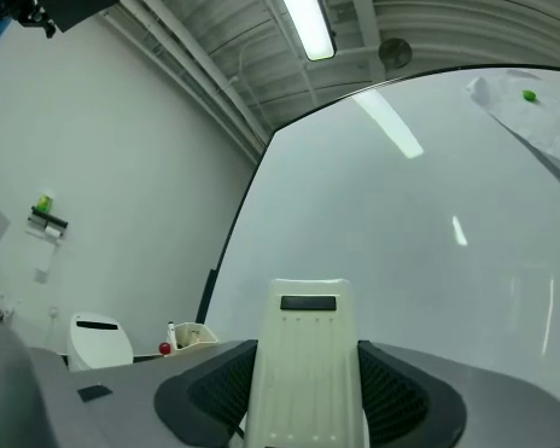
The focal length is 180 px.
Prompt: How far from the camera would you say the point at <290, 139> is?
Response: 60.4 centimetres

Prompt: depth from camera for the point at <235, 383>
Response: 6.2 centimetres

Prompt: The point at <369, 91> closer than the point at <426, 242>? True or false?
Response: false

Prompt: Report the depth value at the point at <167, 204>.
Response: 168.0 centimetres

Prompt: does the camera sit more than 26 centimetres from the point at <266, 173>
True or false?
Response: true

Prompt: What's the distance from my viewpoint to the point at <410, 180>?
Response: 24.3 centimetres

Prompt: From the point at <410, 180>, how far is the point at <167, 204>?
Response: 193.6 centimetres

